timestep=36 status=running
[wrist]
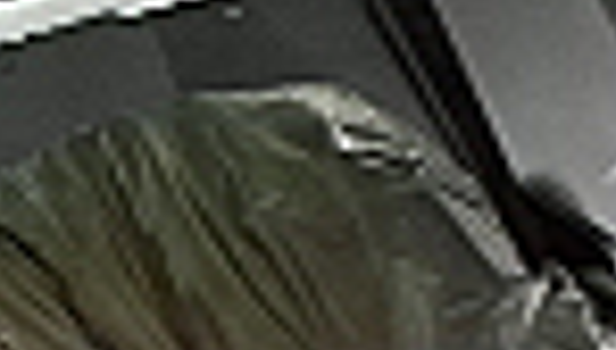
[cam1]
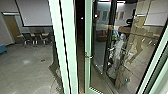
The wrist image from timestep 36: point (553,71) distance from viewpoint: 556 mm
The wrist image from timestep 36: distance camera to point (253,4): 518 mm
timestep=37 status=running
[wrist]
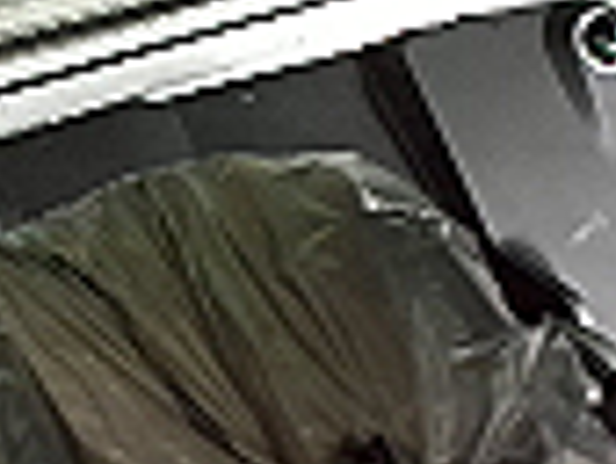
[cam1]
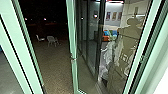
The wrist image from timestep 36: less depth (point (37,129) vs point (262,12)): Point (37,129)
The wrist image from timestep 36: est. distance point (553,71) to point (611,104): 48 mm
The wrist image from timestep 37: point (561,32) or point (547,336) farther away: Point (561,32)
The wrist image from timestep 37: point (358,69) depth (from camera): 552 mm
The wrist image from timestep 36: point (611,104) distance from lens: 566 mm
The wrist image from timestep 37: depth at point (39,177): 418 mm
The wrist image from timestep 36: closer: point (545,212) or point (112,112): Point (112,112)
